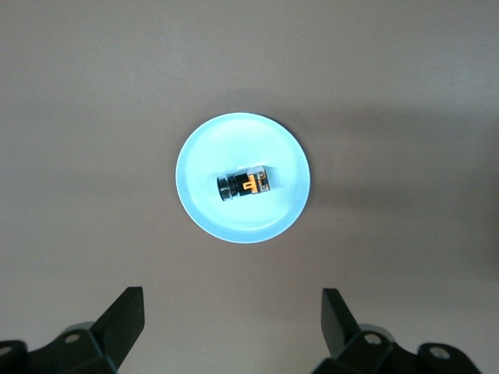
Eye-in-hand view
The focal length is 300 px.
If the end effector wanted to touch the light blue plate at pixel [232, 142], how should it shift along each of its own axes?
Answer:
Left 1.6 centimetres, then up 10.6 centimetres, then forward 25.8 centimetres.
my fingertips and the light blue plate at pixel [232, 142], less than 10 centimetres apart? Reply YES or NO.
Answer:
NO.
